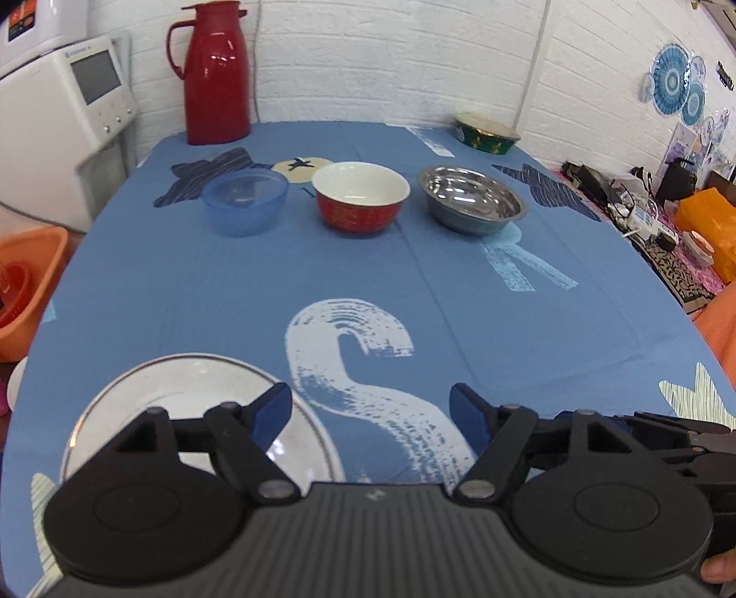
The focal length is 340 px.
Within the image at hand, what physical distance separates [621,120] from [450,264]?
105.4 cm

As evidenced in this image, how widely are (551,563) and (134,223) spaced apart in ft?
1.614

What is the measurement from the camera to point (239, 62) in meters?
0.485

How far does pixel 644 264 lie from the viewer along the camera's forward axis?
466 mm

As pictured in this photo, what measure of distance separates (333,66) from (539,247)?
57.0 cm

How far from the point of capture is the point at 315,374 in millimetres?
252

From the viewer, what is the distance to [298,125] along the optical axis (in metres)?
0.657

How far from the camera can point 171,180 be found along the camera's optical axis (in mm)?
436

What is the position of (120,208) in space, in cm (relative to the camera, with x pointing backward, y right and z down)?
(-37.4, -37.4, -14.0)

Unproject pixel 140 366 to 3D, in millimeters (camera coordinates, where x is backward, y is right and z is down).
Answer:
(-180, -154, 39)

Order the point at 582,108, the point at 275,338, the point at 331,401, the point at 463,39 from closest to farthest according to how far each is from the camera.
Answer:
1. the point at 331,401
2. the point at 275,338
3. the point at 463,39
4. the point at 582,108

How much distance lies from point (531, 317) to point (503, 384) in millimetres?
97

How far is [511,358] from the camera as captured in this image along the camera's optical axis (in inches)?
11.36

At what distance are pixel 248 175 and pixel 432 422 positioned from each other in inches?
13.69

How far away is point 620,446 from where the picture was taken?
6.8 centimetres

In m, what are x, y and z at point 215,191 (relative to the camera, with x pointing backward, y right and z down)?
(-0.354, -0.192, -0.133)

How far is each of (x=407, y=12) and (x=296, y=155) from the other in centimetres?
43.2

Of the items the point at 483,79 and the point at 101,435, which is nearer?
the point at 101,435

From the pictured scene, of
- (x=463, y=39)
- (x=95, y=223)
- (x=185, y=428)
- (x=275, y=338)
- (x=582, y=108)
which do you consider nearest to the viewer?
(x=185, y=428)

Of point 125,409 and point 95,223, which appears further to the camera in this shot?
point 95,223

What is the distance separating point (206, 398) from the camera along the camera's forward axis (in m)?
0.192

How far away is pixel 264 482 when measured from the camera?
0.060 metres
